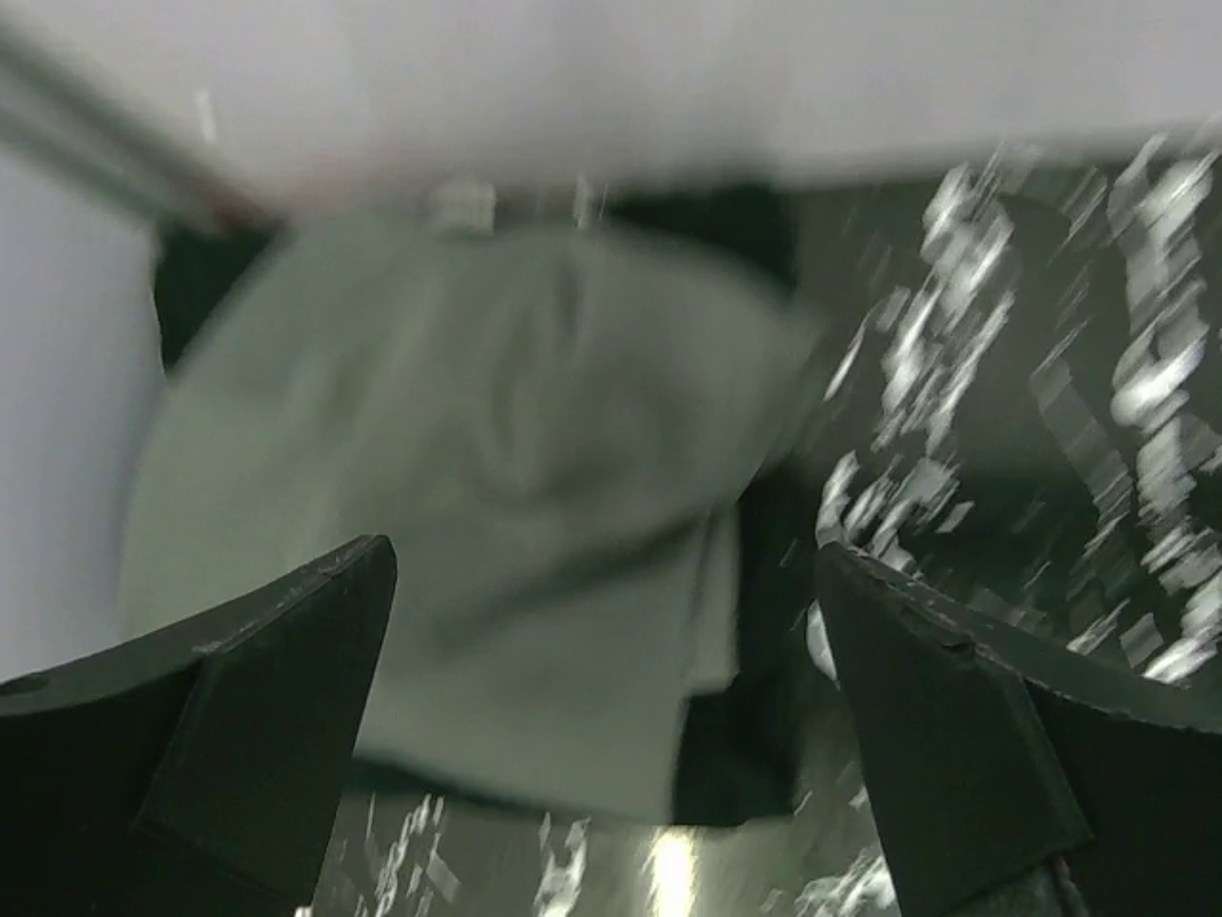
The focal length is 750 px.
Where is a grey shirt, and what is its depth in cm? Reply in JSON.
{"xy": [497, 497], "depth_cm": 23.6}
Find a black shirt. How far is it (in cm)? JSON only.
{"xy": [736, 755], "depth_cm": 22.7}
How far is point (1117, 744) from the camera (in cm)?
6.1
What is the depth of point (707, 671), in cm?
22.7
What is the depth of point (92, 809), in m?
0.063
